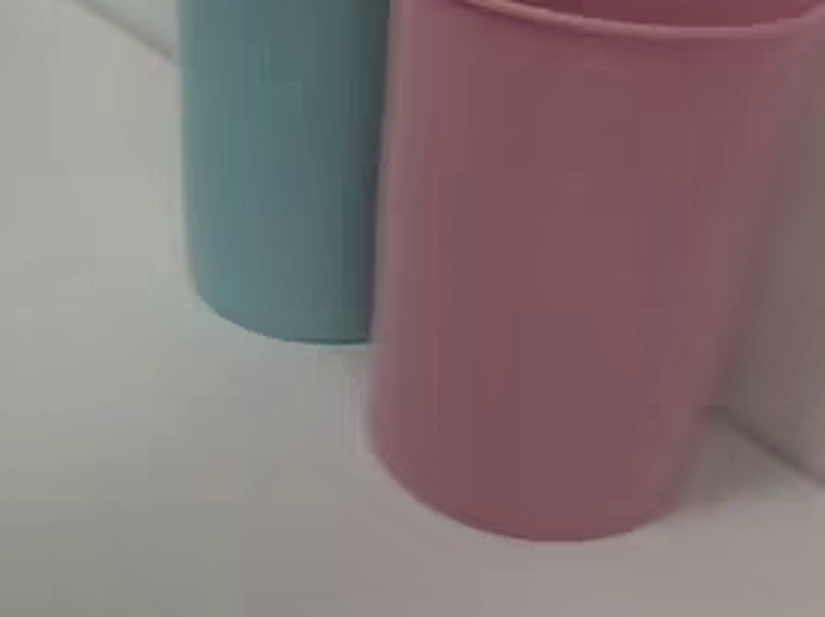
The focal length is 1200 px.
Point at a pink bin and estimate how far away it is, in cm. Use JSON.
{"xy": [578, 170], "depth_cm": 40.5}
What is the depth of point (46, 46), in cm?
89.8
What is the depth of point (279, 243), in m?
0.571
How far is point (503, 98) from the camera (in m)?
0.401
